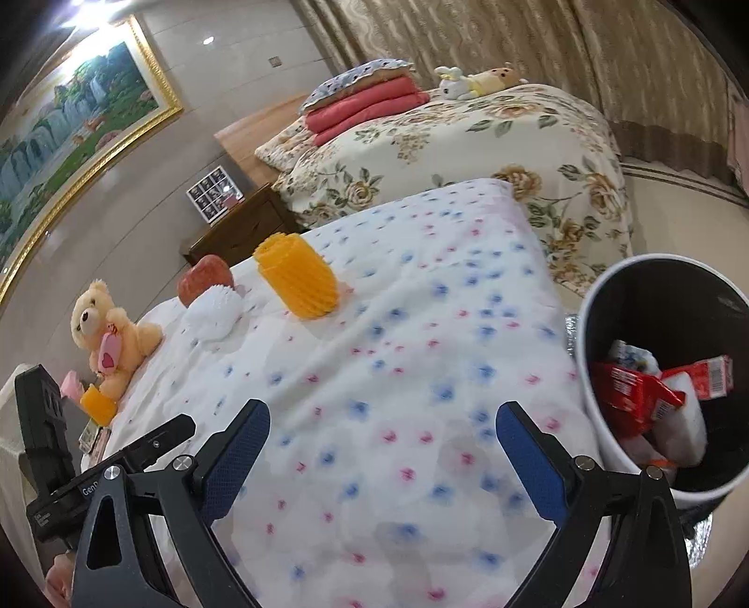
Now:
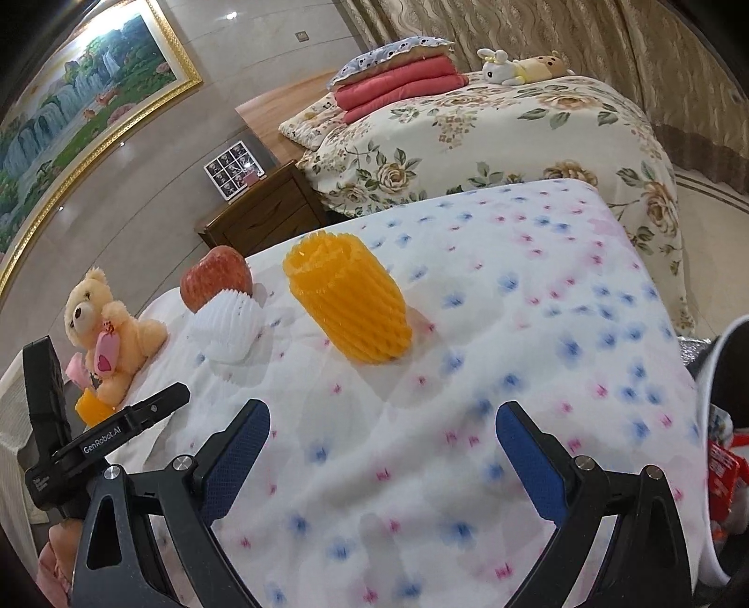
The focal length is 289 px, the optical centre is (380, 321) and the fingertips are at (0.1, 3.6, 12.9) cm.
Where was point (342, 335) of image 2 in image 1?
[291, 297]
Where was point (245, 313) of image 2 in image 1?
[228, 301]
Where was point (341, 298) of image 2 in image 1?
[288, 272]
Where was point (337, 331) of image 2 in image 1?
[288, 295]
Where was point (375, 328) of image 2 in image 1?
[312, 292]
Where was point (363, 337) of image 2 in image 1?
[305, 298]
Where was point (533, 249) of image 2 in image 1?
[430, 232]
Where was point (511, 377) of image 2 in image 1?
[396, 311]
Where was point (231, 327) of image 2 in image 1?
[218, 311]
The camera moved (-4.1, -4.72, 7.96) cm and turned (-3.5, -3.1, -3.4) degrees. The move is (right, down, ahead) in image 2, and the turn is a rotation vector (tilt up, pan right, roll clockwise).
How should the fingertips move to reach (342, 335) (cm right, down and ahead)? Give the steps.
In image 1: (291, 297)
Lens distortion: small
With the camera's turn undone = (291, 297) rotated by (3.5, 3.1, 3.4) degrees = (309, 275)
Parallax in y = 275 - 335 = -60 px
Pixels from centre = 275 - 321 = -46 px
Depth = (focal length * move down - pixels from centre * move ahead) / parallax = (289 * (-4.72) - (-46) * 7.96) / (-60) = (-1364.08 - (-366.16)) / (-60) = -997.92 / (-60) = 16.6 cm
Right of the camera = (x - centre x) * depth / focal length = (342 - 380) * 16.6 / 289 = -2.2 cm
Down from the camera = (y - centre y) * depth / focal length = (335 - 321) * 16.6 / 289 = 0.8 cm
From the fingertips = (right, down, depth) - fingertips = (-2.2, 0.8, 16.6) - (0.1, 3.6, 12.9) = (-2.3, -2.8, 3.7) cm
Between the fingers? no
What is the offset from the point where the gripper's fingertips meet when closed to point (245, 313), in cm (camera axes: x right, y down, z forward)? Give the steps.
In image 1: (228, 301)
Lens distortion: too large to triangulate
Depth by eye ~ 23.3 cm
Right of the camera ~ -11.9 cm
Down from the camera ~ -0.7 cm
From the fingertips = (right, down, depth) - fingertips = (-11.9, -0.7, 23.3) - (0.1, 3.6, 12.9) = (-12.0, -4.3, 10.4) cm
Between the fingers? no
